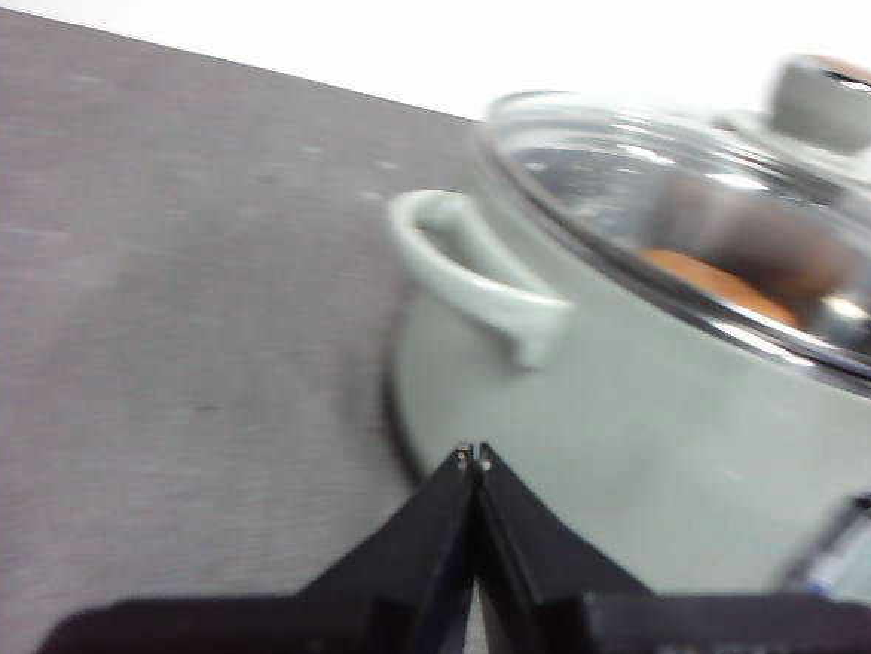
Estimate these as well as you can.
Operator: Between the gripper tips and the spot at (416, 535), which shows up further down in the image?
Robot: The spot at (416, 535) is further down in the image.
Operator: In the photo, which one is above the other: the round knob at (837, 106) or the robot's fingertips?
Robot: The round knob at (837, 106) appears above the robot's fingertips in the photo.
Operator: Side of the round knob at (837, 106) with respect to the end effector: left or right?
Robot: It's right for the round knob at (837, 106).
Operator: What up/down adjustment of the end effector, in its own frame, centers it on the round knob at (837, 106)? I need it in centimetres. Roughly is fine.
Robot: Move the gripper 6 centimetres up.
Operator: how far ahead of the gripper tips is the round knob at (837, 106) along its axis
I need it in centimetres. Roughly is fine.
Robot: 13 centimetres in the pointing direction.
